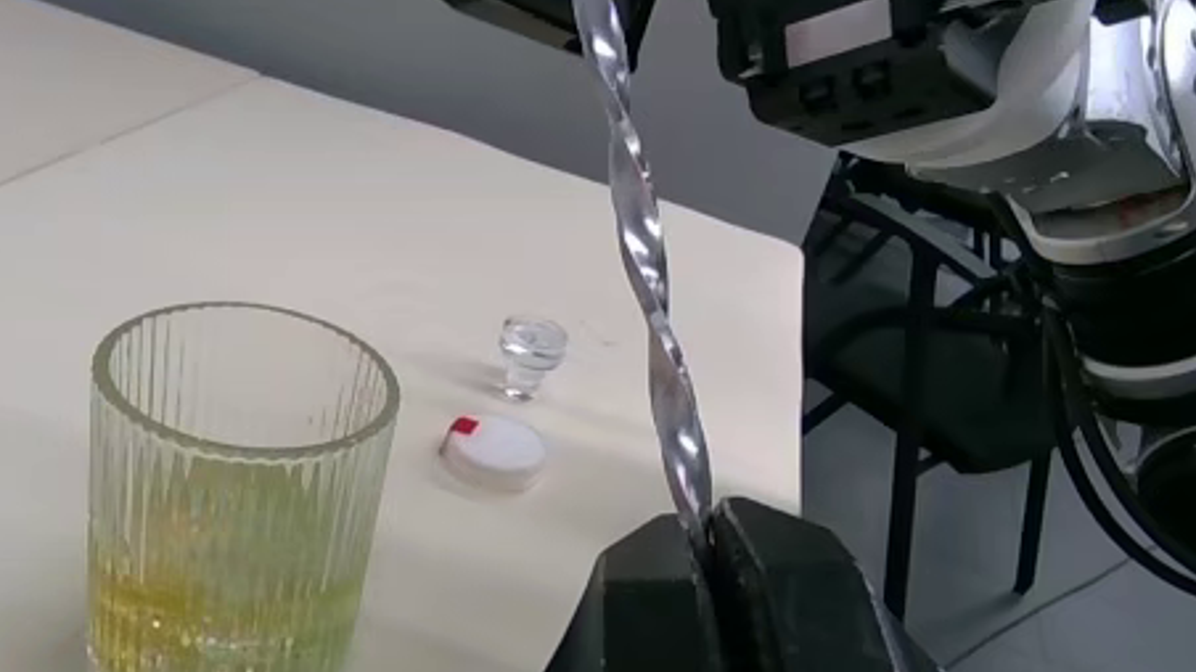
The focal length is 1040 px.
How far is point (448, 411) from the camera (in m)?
0.44
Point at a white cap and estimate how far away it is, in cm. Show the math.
Position in the image: (493, 453)
Opposite edges: (447, 437), (542, 469)
Apparent size = √((542 − 447)² + (469 − 437)²) = 100 px
Real size ≈ 4.0 cm
Distance from the camera = focal length × real size ÷ apparent size = 1040 × 4.0 ÷ 100 = 41.6 cm
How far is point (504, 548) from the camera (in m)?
0.37
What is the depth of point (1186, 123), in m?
0.26
